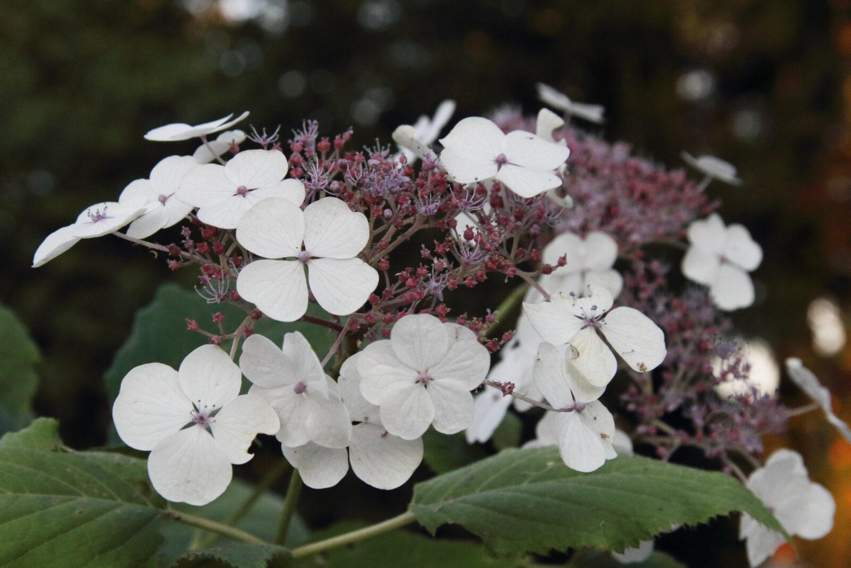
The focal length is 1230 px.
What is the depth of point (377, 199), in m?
0.275
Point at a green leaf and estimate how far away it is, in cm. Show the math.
Position in the image: (577, 502)
Endpoints: (411, 504), (761, 502)
Size in pixels = √((761 - 411)² + (504 - 502)²) = 350 px
Actual size ≈ 8.6 cm
Distance = focal length · actual size / size in pixels = 1230 · 8.6 / 350 = 30.2 cm
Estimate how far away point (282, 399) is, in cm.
25.3
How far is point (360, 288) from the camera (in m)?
0.256
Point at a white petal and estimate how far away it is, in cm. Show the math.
Position in the image: (150, 406)
Endpoints: (133, 447), (167, 365)
Size in pixels = √((167 - 133)² + (447 - 365)²) = 89 px
Actual size ≈ 1.9 cm
Distance = focal length · actual size / size in pixels = 1230 · 1.9 / 89 = 26.3 cm
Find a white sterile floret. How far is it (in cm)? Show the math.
Position in the image: (191, 423)
Endpoints: (144, 365), (232, 474)
Size in pixels = √((232 - 144)² + (474 - 365)²) = 140 px
Actual size ≈ 2.9 cm
Distance = focal length · actual size / size in pixels = 1230 · 2.9 / 140 = 25.5 cm
